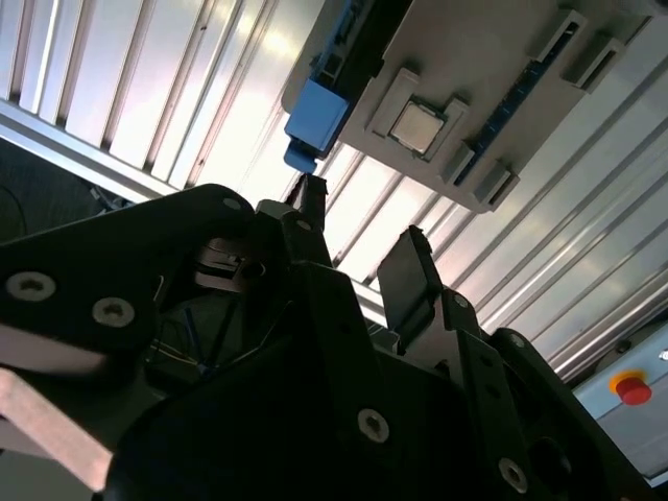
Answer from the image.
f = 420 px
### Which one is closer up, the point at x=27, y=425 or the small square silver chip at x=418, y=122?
The point at x=27, y=425

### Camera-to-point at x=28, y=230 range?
139.9 cm

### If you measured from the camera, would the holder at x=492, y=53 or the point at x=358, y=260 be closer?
The holder at x=492, y=53

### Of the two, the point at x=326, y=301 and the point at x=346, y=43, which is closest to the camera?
The point at x=326, y=301

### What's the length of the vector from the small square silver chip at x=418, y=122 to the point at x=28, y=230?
154.1 cm

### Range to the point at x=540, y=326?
45.3 cm

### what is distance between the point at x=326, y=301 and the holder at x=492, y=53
29.6 cm

